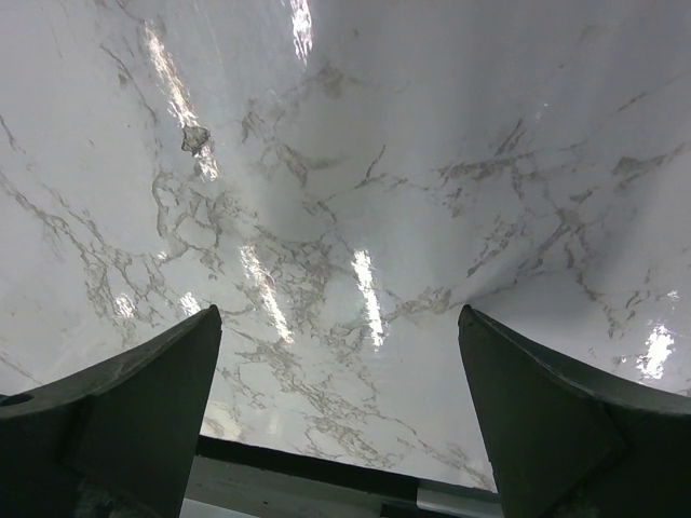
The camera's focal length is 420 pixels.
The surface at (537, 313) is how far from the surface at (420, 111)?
Close to 81 millimetres.
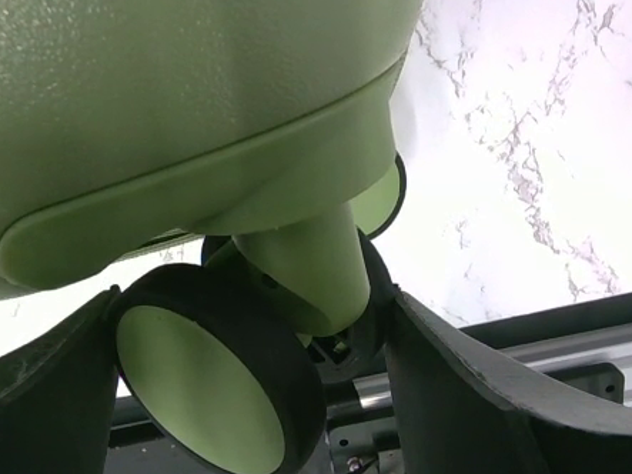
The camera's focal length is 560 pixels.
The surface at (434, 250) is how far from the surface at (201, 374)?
Close to 247 millimetres.
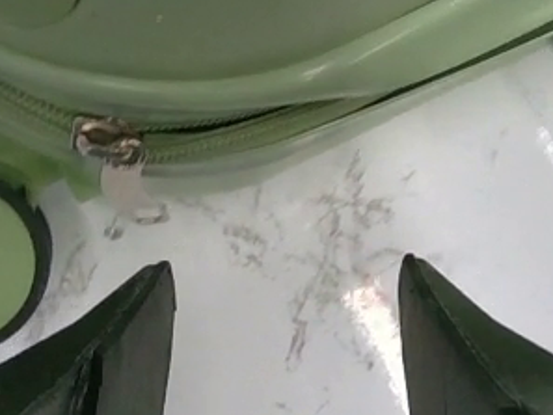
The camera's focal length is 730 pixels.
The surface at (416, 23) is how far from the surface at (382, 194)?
Close to 146 millimetres.
